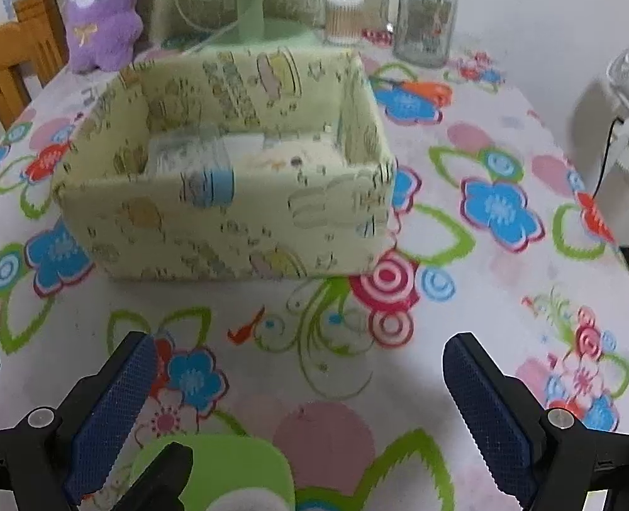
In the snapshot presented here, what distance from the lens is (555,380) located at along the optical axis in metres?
0.215

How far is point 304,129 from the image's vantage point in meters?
0.326

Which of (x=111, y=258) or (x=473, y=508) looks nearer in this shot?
(x=473, y=508)

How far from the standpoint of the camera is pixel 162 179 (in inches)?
7.16

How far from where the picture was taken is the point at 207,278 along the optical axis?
0.862 ft

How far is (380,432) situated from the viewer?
20.3 centimetres

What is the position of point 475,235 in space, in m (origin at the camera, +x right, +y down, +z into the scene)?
(0.128, -0.015, 0.288)

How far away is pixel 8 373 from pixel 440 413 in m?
0.296

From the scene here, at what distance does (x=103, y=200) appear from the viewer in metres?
0.184

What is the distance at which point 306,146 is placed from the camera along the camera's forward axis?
29.3cm

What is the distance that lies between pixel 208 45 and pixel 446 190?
379 mm

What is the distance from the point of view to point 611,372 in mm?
213

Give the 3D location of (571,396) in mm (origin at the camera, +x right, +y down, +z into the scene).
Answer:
(173, 97, 207)

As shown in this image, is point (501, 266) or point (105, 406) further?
point (501, 266)

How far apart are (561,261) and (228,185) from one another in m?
0.265

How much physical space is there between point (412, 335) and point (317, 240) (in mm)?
87

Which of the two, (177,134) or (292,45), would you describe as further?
(292,45)

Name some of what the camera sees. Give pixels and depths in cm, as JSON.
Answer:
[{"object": "pale yellow patterned fabric box", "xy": [234, 172], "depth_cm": 18.4}, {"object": "cotton-swab tub", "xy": [344, 17], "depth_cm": 46.2}, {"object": "purple plush toy", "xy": [102, 8], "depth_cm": 40.1}]
